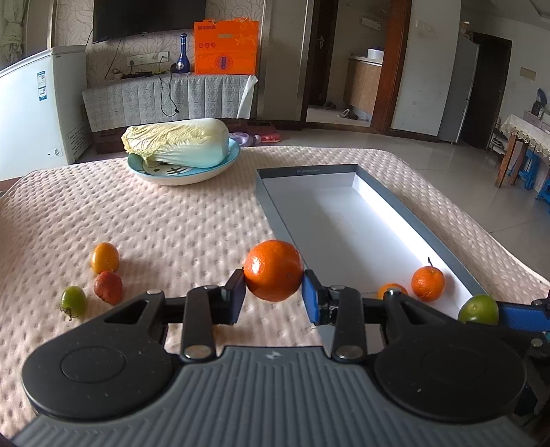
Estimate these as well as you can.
The distance from the camera to point (470, 131) is 286 cm.
From the camera's viewpoint, the farther of point (433, 172) and point (180, 311) is point (433, 172).
Comparing point (391, 359) and point (175, 70), the smaller distance from the camera belongs to point (391, 359).
Comparing point (142, 119) with point (376, 242), the nearer to the camera is point (376, 242).
The straight-line distance between point (142, 119) and point (433, 172) is 230 cm.
